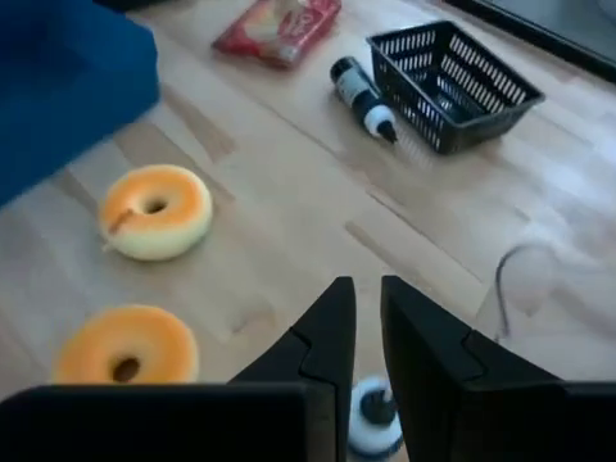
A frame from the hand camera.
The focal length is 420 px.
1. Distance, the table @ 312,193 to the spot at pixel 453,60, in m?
0.241 metres.
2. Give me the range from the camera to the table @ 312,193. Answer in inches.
14.5 inches.
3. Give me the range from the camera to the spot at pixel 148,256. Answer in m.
0.310 metres.
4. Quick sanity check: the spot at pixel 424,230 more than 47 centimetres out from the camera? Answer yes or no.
No.
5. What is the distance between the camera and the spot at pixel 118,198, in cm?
31.9 centimetres.
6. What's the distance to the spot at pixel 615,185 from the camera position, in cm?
38.8 centimetres.
